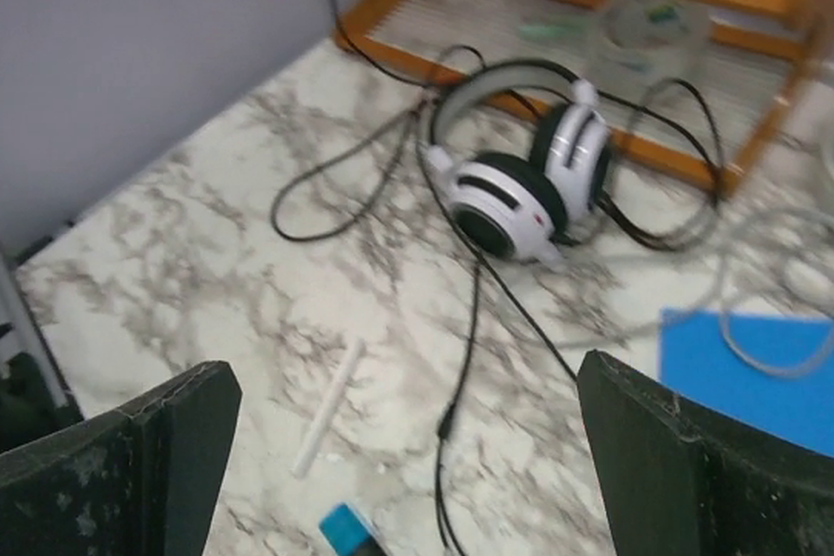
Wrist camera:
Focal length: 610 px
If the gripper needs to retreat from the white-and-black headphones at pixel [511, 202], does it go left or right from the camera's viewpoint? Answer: left
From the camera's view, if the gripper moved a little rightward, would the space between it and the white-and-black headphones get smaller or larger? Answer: smaller
